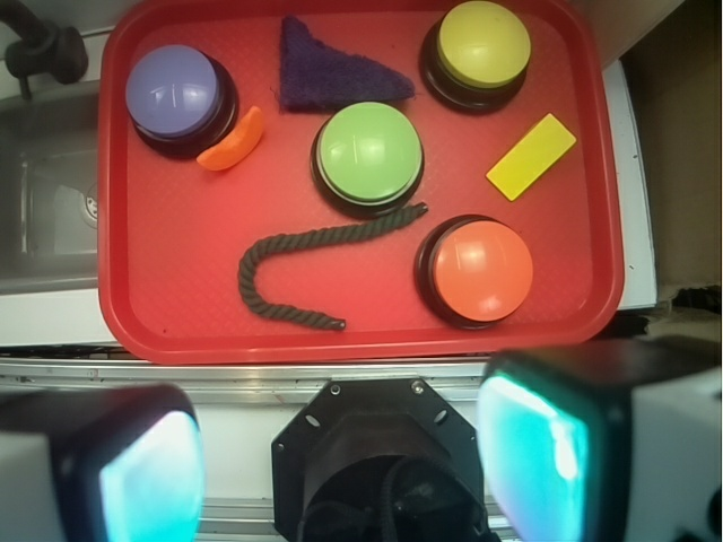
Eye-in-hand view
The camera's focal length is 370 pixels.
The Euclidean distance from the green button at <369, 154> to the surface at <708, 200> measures 26.9 centimeters.
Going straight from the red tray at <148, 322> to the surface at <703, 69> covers 48.2 centimeters.
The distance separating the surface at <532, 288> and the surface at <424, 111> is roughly 17.2 centimeters.
